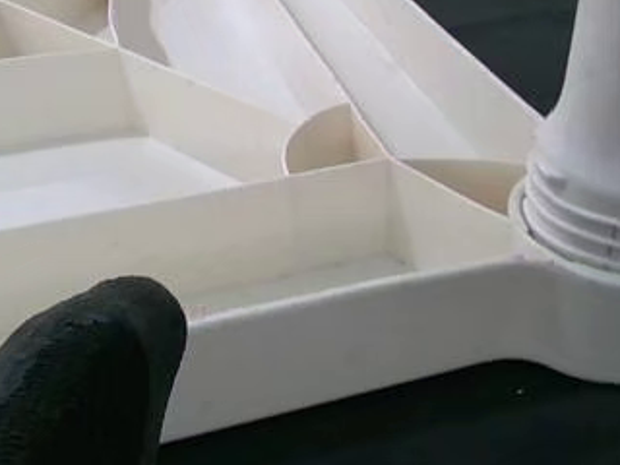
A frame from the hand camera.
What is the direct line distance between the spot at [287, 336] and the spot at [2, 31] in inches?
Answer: 9.4 inches.
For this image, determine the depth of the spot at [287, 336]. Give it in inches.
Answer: 6.9 inches.
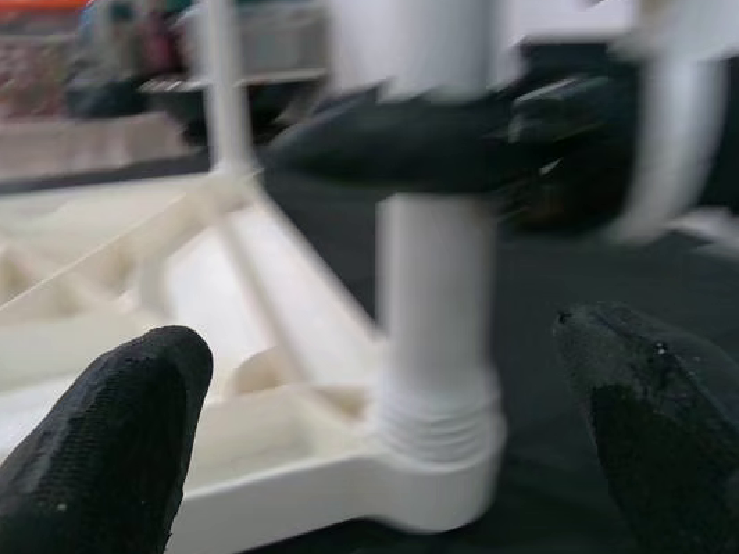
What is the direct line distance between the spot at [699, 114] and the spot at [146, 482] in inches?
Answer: 6.3 inches.
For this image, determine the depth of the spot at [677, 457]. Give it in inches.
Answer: 2.8 inches.
